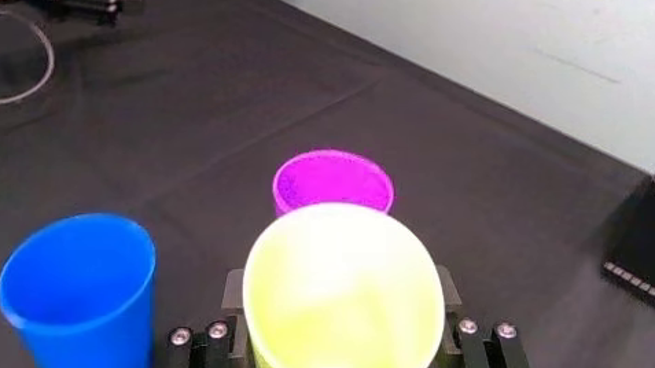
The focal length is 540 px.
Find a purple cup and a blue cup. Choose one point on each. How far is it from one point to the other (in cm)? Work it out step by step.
Purple cup: at (320, 176), depth ≈ 32.1 cm
Blue cup: at (76, 286), depth ≈ 27.1 cm
Difference across the image ≈ 13.4 cm
Depth difference = 32.1 − 27.1 = 5.0 cm
Distance = √(difference across the image² + depth difference²) = √(13.4² + 5.0²) = 14.3 cm
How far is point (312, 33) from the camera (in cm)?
64.3
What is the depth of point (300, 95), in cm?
52.3
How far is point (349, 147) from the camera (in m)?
0.459
